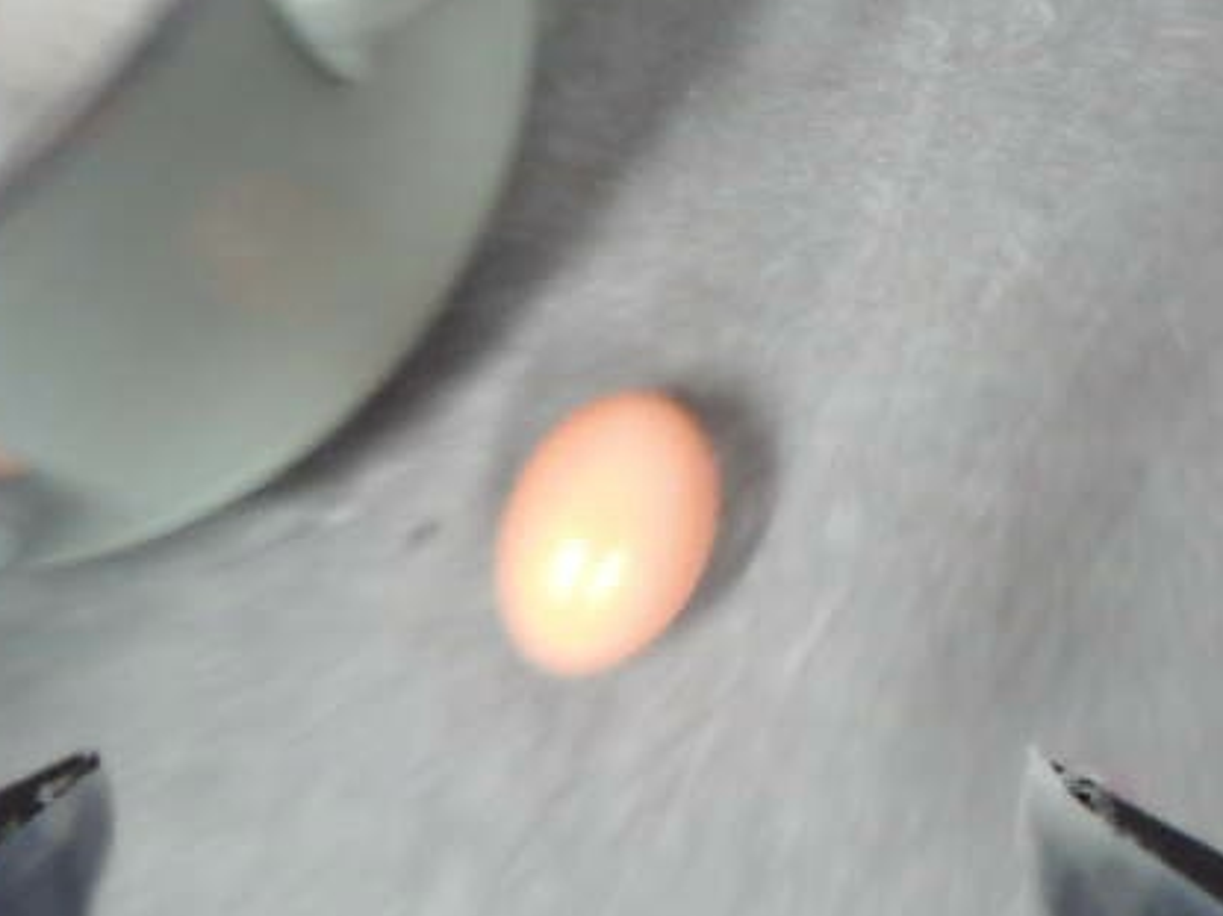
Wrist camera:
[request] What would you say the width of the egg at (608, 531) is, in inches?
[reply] 1.7 inches
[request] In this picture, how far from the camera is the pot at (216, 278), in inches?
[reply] 9.0 inches
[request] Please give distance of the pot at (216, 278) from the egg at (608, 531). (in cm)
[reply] 8.7 centimeters
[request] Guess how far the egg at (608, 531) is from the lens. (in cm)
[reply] 26.3 centimeters
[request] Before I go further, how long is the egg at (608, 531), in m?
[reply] 0.062 meters
